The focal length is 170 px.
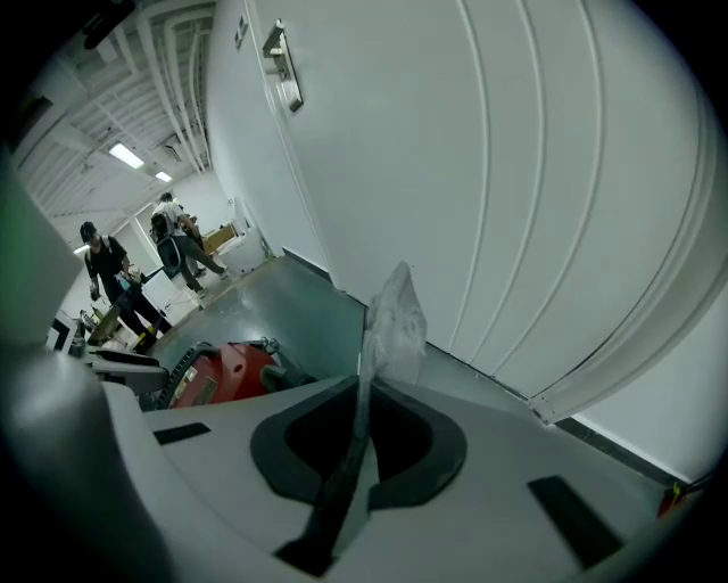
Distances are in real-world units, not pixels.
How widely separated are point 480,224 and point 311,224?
0.676 metres

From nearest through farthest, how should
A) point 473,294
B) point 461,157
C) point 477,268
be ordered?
point 461,157 < point 477,268 < point 473,294

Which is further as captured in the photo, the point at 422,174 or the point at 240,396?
the point at 422,174

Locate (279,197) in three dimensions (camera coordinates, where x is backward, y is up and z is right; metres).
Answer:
(-0.850, 0.554, -0.509)

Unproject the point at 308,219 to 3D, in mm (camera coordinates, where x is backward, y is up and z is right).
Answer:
(-710, 333, -263)

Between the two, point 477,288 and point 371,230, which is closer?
point 477,288

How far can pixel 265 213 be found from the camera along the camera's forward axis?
130.4 centimetres

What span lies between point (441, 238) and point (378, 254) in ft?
0.733

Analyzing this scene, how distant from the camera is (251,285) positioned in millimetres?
1264

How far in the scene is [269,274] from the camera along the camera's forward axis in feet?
4.314

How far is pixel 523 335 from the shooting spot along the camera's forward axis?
0.290 meters

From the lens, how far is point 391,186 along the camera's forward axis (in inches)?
13.07

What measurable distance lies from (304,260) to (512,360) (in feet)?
3.968

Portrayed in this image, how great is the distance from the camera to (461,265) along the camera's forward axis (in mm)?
331

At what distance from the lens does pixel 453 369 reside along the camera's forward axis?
49.8 centimetres

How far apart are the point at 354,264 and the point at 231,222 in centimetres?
299.2

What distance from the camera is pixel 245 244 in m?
1.997

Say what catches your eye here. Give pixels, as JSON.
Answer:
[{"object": "dust bag", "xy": [393, 325]}]
